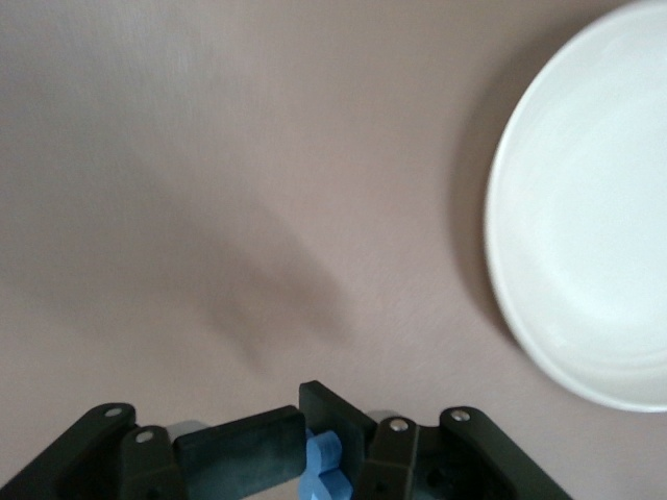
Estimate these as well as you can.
| the blue letter at (324, 467) range from camera (cm) | 9.1 |
| the surface at (52, 478) range from camera (cm) | 8.5 |
| the surface at (554, 294) range from camera (cm) | 21.5 |
